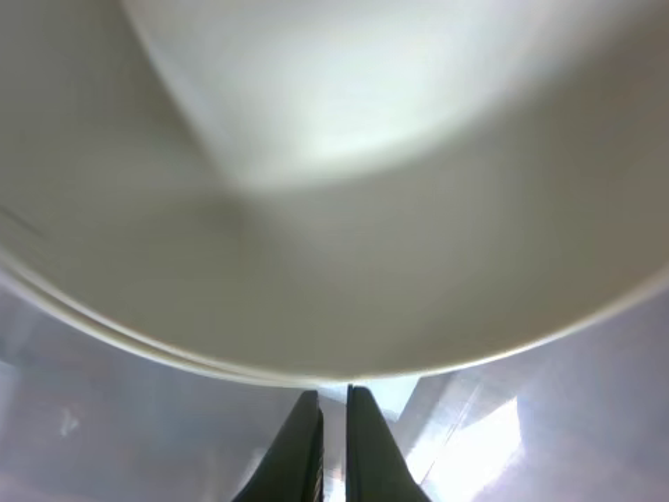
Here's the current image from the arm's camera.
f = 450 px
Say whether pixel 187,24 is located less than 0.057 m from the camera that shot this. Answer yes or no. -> No
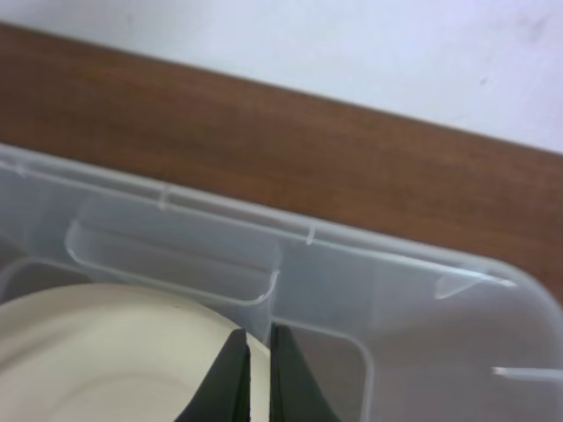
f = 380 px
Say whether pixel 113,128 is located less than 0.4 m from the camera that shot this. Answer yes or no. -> Yes
